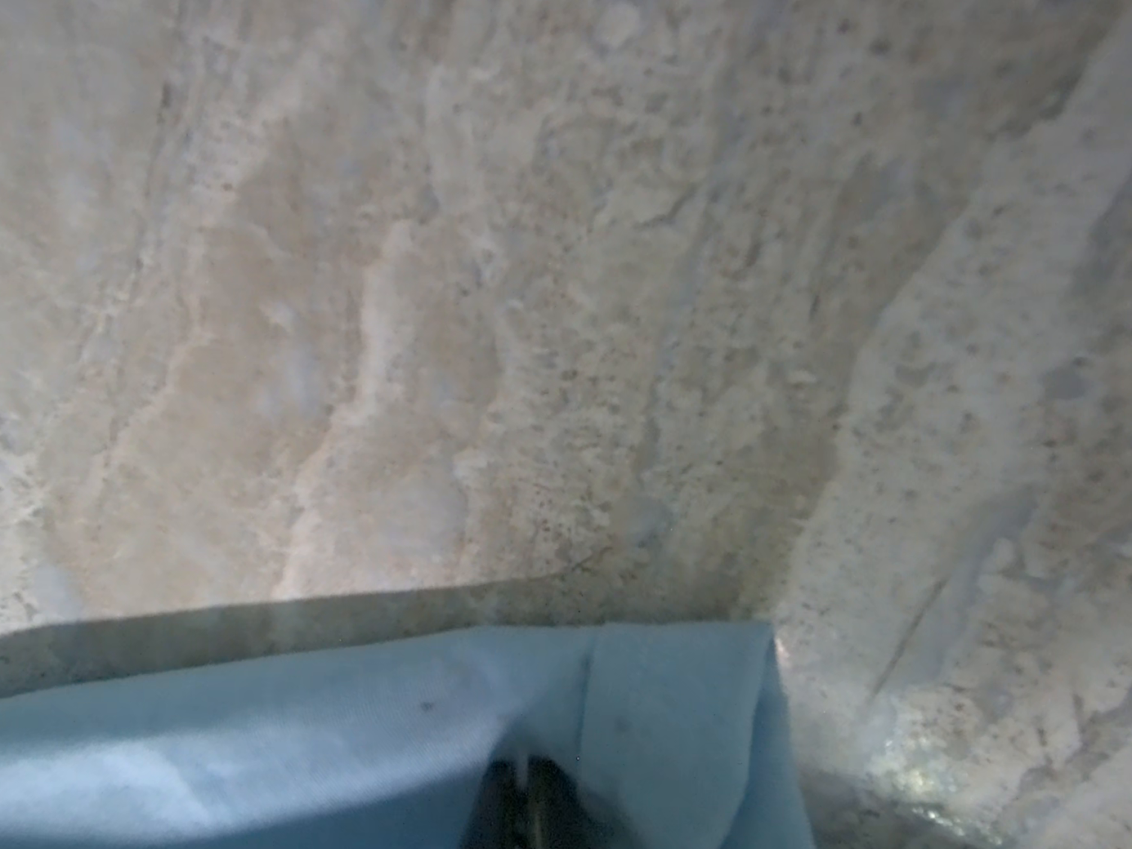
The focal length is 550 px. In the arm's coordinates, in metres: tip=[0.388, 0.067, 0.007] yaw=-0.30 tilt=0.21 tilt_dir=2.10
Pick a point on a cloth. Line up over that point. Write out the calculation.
Cloth: at (221, 818)
Spot straight below the gripper: (513, 779)
Offset right in the image ≈ -0.051 m
Offset up in the image ≈ -0.005 m
Image right, in the arm's axes = (cos(yaw), sin(yaw)) = (cos(-0.30), sin(-0.30)) = (0.955, -0.296)
Image up, in the arm's axes = (-sin(yaw), cos(yaw)) = (0.296, 0.955)
Move = offset right × image right + offset up × image up = -0.051 × (0.955, -0.296) + (-0.005) × (0.296, 0.955) = (-0.050, 0.010) m
Target = tip + move = (0.388, 0.067) + (-0.050, 0.010) = (0.338, 0.077) m
Distance to move = √((-0.050)² + 0.010²) = 0.051 m
Lined up before the move (within 0.02 m)? 0.051 ≥ 0.02, so no
